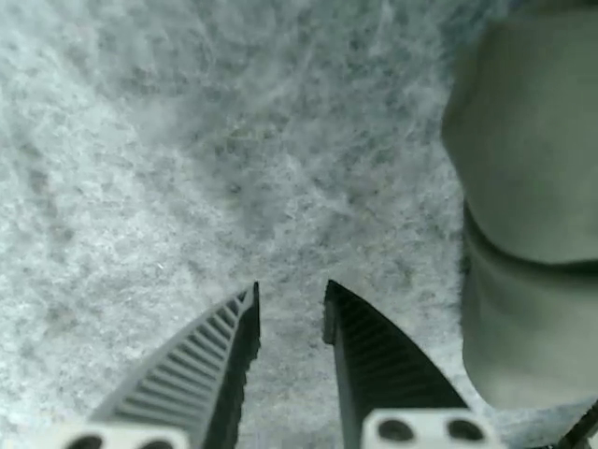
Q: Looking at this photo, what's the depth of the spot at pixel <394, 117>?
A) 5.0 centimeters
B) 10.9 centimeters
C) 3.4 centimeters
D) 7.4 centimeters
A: B)
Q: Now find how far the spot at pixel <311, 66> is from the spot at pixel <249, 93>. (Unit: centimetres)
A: 1.6 centimeters
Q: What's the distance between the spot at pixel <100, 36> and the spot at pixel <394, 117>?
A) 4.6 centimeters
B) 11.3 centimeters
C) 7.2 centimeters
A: C)
